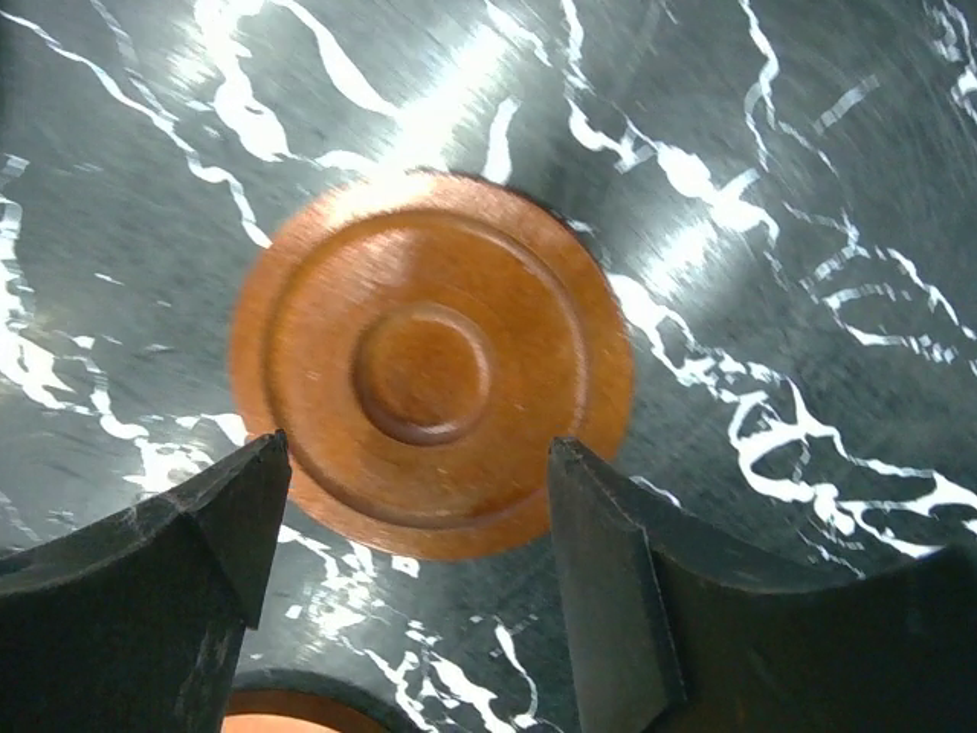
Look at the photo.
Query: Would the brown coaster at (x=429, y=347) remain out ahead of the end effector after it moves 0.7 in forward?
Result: Yes.
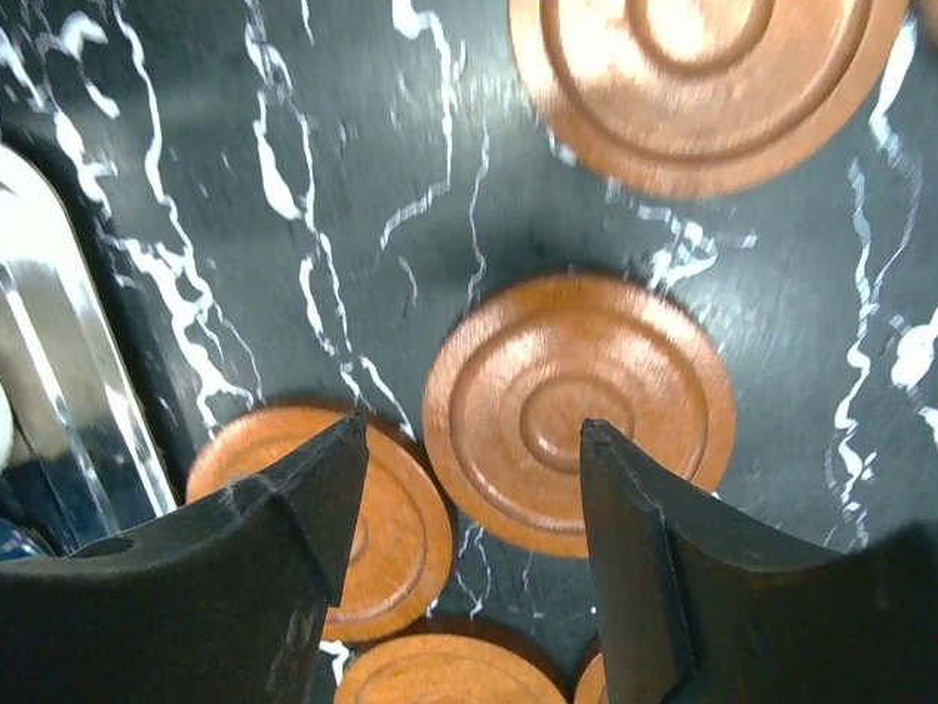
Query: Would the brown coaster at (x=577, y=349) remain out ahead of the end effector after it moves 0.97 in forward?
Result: Yes.
